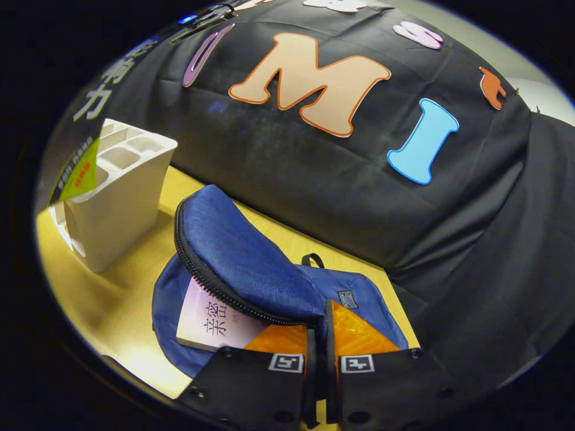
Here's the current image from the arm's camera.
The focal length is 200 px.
Q1. Depth-wise, the blue schoolbag near (359,294) or pixel (296,349): which comes first?
A1. pixel (296,349)

Q2. Depth-wise, pixel (220,181) or pixel (334,160): which comes first?
A2. pixel (334,160)

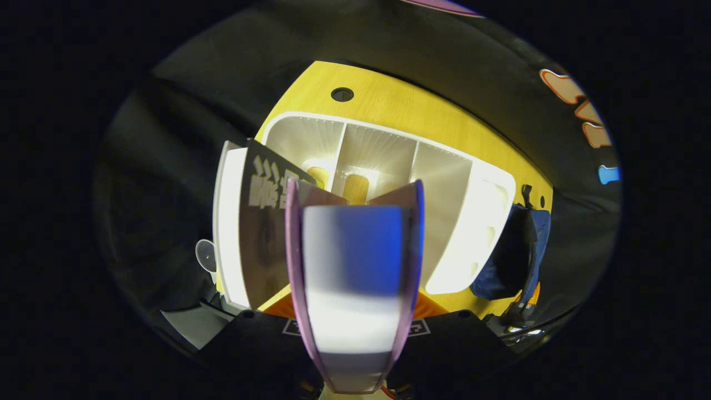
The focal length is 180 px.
Q3. Depth-wise, pixel (305,78) or pixel (231,198): which comes first?
A3. pixel (231,198)

Q4. Depth-wise, the dark book near (266,233) or pixel (415,116): which comes first?
A4. dark book near (266,233)

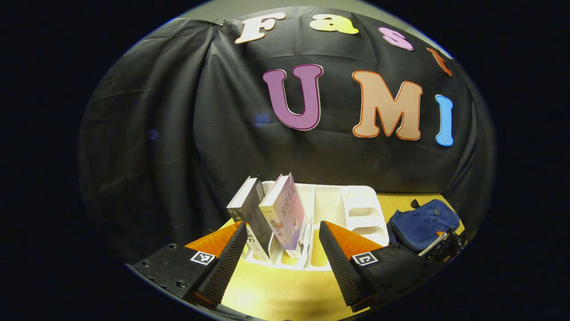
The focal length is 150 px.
Q5. Depth-wise, the pink-purple book near (285,211) or pixel (197,236): which comes first?
A5. pink-purple book near (285,211)

Q6. Depth-wise, the white bookshelf near (356,210) or pixel (280,121): which comes first?
A6. white bookshelf near (356,210)

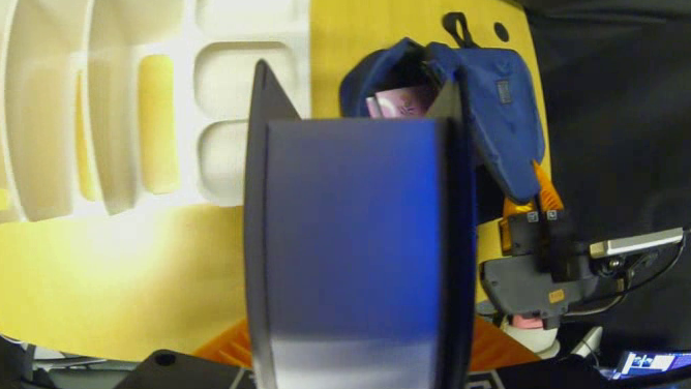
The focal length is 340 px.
Q7. Depth-wise, the pink book near (399,101) or the table near (119,283): which comes first?
A7. table

Q8. Depth-wise, pixel (429,37) or pixel (434,380): which comes first?
A8. pixel (434,380)

